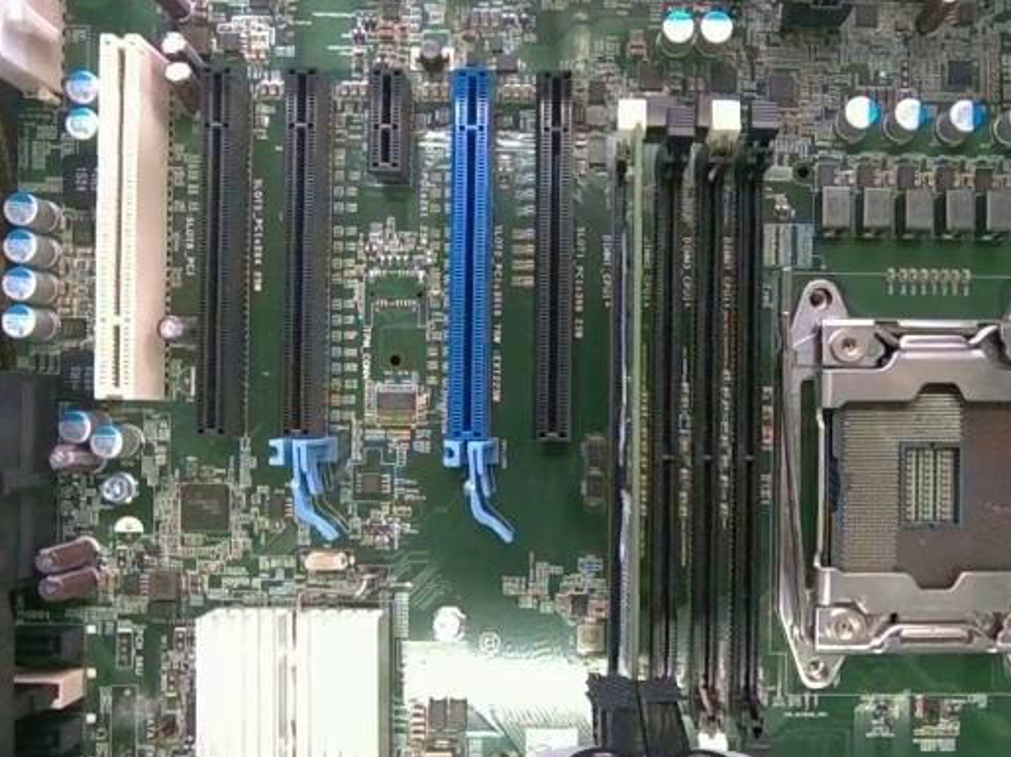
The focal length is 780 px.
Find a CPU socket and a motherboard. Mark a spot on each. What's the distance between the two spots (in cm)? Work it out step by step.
CPU socket: pixel (937, 532), depth ≈ 19.6 cm
Motherboard: pixel (523, 318), depth ≈ 19.7 cm
Offset in the image plane ≈ 11.8 cm
Depth offset = 19.7 - 19.6 = 0.1 cm
Total distance = sqrt(offset in the image plane^2 + depth offset^2) = sqrt(11.8^2 + 0.1^2) = 11.8 cm
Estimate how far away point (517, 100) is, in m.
0.20
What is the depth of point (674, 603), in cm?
19.4
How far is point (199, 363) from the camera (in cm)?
18.8
